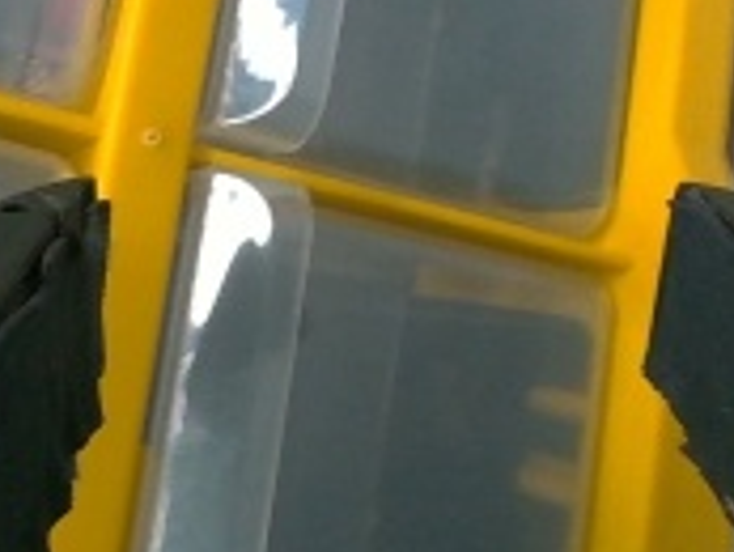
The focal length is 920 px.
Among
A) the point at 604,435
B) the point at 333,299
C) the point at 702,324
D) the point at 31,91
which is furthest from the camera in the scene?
the point at 604,435

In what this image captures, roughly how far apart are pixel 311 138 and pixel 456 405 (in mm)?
49

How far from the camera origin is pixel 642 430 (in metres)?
0.16

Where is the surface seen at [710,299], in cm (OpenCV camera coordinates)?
(3.3, 0.2, 9.3)

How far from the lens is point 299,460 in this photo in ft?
0.44

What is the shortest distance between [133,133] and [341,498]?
61mm

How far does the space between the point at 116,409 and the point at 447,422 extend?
54 millimetres

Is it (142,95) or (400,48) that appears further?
(400,48)

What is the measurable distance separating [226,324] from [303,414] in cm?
2.1

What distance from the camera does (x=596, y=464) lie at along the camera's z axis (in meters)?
0.16

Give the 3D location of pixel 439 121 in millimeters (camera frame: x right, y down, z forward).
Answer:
(11, -25, 147)

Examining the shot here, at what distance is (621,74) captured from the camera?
0.17m

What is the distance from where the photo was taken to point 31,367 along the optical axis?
0.241 feet

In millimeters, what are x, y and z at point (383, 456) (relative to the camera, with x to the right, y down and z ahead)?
(2, 27, 141)

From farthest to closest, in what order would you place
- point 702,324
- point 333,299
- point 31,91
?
point 333,299 → point 31,91 → point 702,324

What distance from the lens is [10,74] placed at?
0.11 meters

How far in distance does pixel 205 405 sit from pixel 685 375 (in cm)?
5.8

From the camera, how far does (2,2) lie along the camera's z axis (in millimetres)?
113

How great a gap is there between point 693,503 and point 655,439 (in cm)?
1.4

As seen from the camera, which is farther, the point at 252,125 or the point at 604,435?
the point at 604,435

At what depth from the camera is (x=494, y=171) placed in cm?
15.3

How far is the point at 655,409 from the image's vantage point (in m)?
0.16
